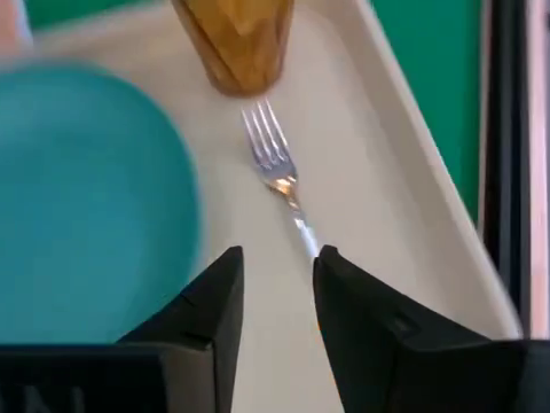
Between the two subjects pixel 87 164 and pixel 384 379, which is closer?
pixel 384 379

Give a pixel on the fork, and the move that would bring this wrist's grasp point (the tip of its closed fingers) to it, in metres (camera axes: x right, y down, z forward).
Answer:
(276, 172), offset (-0.003, -0.042, 0.157)

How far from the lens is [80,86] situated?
0.262 m

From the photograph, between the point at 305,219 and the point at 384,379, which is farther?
the point at 305,219

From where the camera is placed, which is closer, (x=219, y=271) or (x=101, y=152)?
(x=219, y=271)

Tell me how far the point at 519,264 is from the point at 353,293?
227 millimetres

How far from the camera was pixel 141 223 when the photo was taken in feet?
0.830

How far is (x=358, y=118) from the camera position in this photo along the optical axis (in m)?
0.277

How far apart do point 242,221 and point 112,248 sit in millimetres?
91

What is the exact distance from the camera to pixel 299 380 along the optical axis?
0.231 m

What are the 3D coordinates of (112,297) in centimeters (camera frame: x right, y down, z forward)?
(-10.8, 6.1, 24.1)

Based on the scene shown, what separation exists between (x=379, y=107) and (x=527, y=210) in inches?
4.80

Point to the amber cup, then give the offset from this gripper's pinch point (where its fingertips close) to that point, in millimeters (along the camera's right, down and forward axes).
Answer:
(234, 41), offset (-30, -123, 126)

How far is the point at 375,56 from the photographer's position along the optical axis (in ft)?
0.887

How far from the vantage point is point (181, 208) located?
248mm

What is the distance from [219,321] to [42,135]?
0.270 metres

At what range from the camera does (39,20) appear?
0.303m

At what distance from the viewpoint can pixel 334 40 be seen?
28.9cm

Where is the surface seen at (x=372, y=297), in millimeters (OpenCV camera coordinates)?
(20, 18, 76)
